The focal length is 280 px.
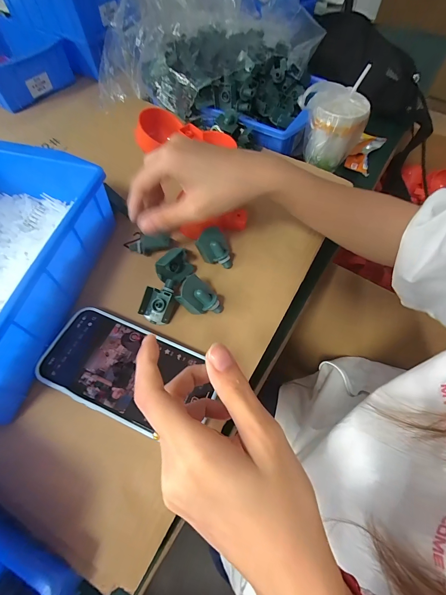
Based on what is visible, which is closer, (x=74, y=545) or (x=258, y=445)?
(x=258, y=445)

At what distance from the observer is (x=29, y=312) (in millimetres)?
225

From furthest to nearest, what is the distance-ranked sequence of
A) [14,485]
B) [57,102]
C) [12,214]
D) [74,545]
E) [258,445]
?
[57,102] → [12,214] → [14,485] → [74,545] → [258,445]

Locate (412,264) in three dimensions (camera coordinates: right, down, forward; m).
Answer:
(0.188, -0.032, 0.282)

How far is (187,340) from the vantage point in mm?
271

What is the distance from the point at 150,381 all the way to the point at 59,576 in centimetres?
14.7

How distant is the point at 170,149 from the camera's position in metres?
0.224

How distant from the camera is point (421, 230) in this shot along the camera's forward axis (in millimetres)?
266

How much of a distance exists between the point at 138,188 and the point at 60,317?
0.137 m

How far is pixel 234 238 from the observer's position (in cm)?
33.1

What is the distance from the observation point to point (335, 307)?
469 millimetres

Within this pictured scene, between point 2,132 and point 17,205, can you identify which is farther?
point 2,132

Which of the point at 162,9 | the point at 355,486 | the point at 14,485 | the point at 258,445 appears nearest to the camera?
the point at 258,445

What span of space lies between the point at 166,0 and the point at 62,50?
24.1cm

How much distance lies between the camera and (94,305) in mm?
288

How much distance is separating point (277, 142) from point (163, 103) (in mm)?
171

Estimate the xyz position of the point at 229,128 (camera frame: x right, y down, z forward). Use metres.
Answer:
(0.008, -0.221, 0.372)

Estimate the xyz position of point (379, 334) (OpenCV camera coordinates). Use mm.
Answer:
(247, 58, 449)

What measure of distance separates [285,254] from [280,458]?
22.7 cm

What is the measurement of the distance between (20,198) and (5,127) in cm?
35.3

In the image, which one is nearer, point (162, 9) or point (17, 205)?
point (17, 205)

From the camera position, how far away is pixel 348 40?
1.623ft

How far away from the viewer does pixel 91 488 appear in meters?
0.212
